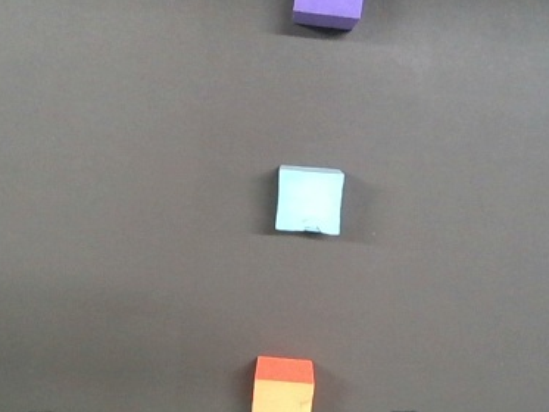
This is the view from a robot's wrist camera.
What's the depth to the spot at pixel <61, 159>?
59.9 cm
how far away is the spot at pixel <252, 162> from the camera in this shot
59.6 cm
The spot at pixel <489, 103> to the spot at pixel <96, 353>, how far?
49.6 cm
